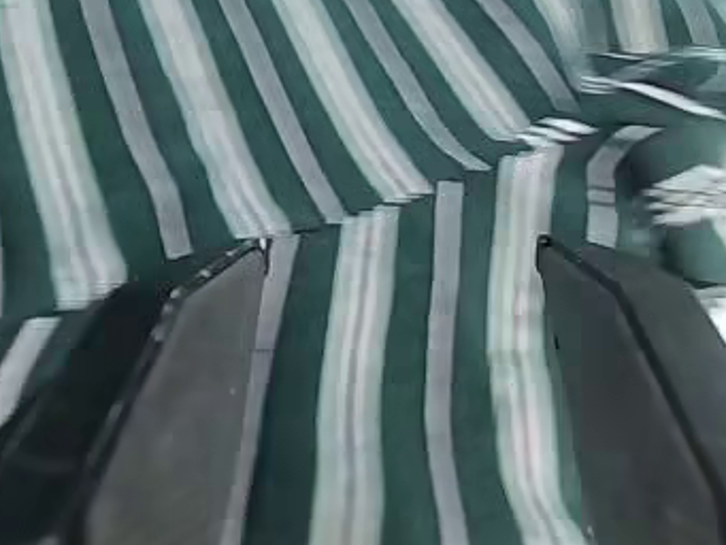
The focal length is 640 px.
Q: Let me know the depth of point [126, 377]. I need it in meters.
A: It's about 0.06 m away.
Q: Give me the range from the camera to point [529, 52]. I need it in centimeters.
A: Looks like 20 cm.
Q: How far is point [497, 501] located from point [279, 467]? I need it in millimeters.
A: Just about 42 mm.
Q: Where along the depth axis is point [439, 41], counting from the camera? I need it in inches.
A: 8 in or so.
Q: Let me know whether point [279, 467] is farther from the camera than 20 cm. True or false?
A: false
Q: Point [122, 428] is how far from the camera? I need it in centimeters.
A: The depth is 6 cm.
